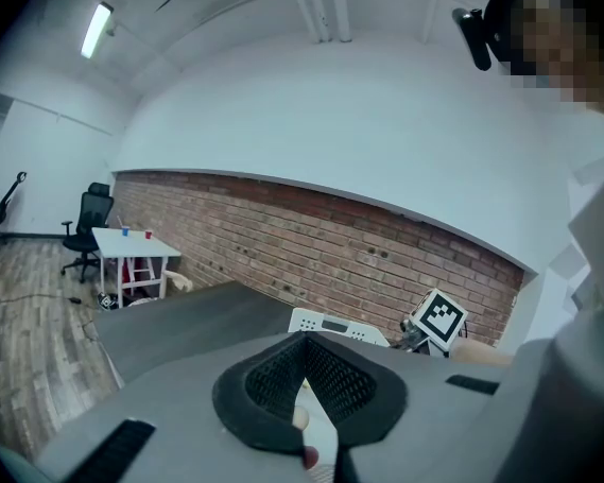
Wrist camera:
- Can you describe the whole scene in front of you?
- I'm looking across a grey work surface in a room with a brick lower wall and white upper wall, with my dark gripper fingers in the foreground. A white object with holes and a black-and-white square marker are on the far side of the surface. Off to the left, there is a white table with a blue cup and a red cup, a black office chair and a wood-look floor.
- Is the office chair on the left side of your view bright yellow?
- No, the office chair is black.
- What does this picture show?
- It shows a wide-angle view past a dark gripper over a grey surface, in a room with a brick and white wall, a small white table and an office chair.
- Is it the case that the spot at pixel (x=171, y=253) lies farther from the camera than the brick wall @ (x=366, y=259)?
- Yes.
